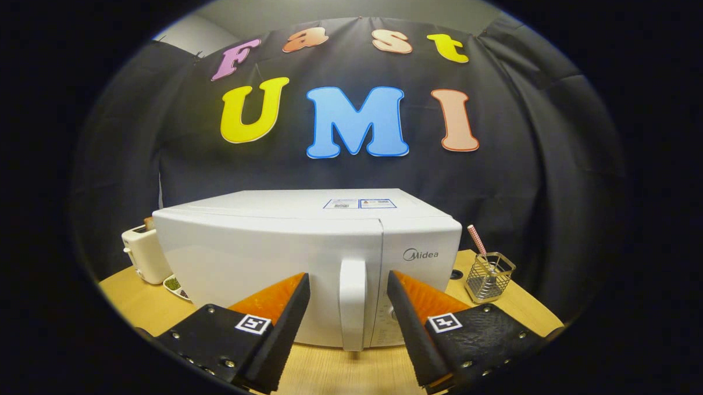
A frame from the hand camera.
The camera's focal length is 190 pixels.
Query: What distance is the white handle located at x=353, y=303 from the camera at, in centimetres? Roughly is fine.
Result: 12 centimetres
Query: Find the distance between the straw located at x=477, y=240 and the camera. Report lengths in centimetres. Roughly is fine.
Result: 33 centimetres
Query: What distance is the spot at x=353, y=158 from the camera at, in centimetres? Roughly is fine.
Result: 60 centimetres
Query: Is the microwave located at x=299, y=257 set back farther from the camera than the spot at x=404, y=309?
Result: Yes
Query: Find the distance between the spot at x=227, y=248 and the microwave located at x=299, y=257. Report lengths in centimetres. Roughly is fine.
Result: 8 centimetres
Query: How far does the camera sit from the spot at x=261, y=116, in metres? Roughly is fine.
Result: 0.60 metres
